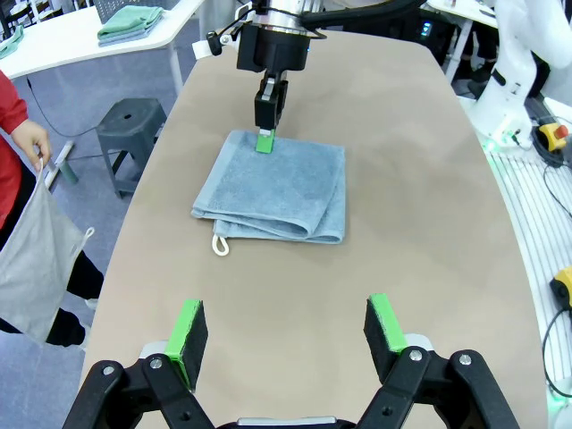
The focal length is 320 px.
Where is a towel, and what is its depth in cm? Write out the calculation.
Pixel: (284, 194)
Edge pixels: (205, 182), (345, 191)
Apparent size = √((345 - 205)² + (191 - 182)²) = 140 px
Actual size ≈ 19.5 cm
Distance from the camera = focal length × actual size / apparent size = 320 × 19.5 / 140 = 44.6 cm
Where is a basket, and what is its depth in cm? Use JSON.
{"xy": [108, 12], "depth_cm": 88.5}
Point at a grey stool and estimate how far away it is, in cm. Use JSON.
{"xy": [128, 130], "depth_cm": 122.3}
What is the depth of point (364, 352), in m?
0.337
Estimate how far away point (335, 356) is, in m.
0.334
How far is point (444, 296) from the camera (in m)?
0.374
